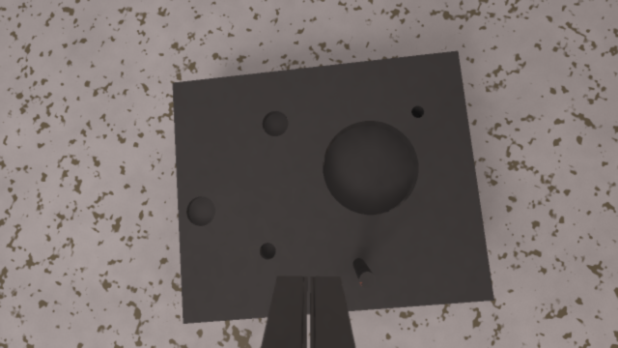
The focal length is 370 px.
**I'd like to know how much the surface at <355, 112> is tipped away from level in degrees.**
0°

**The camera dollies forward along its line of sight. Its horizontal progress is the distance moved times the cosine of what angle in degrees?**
82°

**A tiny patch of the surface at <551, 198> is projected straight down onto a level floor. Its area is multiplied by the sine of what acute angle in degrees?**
90°

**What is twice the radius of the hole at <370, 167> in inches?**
2 in

